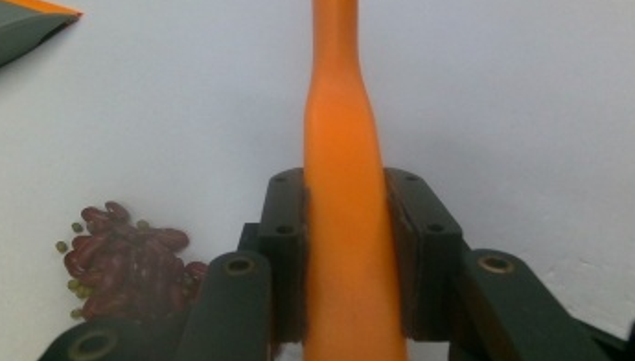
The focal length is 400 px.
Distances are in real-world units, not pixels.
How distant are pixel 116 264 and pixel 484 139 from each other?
17.5cm

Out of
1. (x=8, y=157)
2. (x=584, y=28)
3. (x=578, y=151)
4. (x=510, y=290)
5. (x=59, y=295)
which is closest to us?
(x=510, y=290)

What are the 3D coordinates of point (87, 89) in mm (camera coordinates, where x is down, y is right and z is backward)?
(-55, -139, -236)

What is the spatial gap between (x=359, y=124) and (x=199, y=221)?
113 millimetres

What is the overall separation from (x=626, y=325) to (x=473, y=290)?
121mm

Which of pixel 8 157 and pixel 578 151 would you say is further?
pixel 8 157

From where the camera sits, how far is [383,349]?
72mm

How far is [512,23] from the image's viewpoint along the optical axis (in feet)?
0.793

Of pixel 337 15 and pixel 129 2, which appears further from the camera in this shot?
pixel 129 2

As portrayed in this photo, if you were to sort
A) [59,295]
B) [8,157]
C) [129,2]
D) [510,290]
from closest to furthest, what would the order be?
[510,290] → [59,295] → [8,157] → [129,2]

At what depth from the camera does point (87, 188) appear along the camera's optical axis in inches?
7.65

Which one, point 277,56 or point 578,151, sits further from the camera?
point 277,56

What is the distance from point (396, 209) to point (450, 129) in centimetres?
12.6

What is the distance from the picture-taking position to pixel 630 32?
229 millimetres

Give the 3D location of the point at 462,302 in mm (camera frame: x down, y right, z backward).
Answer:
(21, 25, -69)

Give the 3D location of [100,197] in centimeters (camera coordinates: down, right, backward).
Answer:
(0.9, -10.5, -19.0)

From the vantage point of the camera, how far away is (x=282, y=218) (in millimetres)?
82

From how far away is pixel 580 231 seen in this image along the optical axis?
0.165 metres

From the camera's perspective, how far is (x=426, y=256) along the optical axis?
7.4cm

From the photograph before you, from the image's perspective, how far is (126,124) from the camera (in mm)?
217

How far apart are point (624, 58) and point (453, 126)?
108mm

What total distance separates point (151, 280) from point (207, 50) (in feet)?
0.498

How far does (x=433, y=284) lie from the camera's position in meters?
0.076
